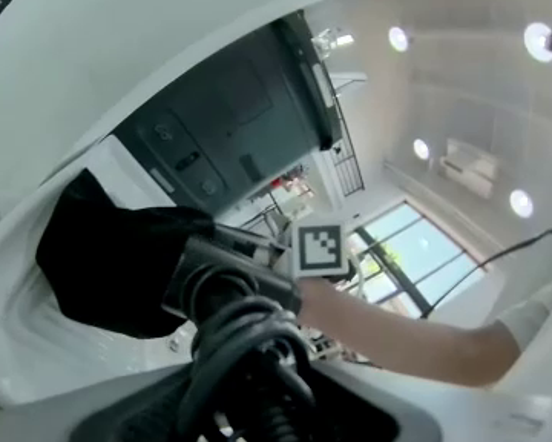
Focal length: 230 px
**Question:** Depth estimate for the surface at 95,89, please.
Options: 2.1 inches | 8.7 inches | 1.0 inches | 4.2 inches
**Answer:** 8.7 inches

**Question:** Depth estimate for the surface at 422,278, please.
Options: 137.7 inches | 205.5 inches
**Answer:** 205.5 inches

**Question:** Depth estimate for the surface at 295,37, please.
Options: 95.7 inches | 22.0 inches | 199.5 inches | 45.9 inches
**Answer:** 22.0 inches

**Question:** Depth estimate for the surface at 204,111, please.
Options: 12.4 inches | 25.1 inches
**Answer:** 25.1 inches

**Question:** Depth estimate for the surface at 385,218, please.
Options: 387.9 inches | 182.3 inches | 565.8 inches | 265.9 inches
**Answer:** 265.9 inches

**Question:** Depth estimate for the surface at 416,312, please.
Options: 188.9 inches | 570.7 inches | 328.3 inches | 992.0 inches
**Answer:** 188.9 inches

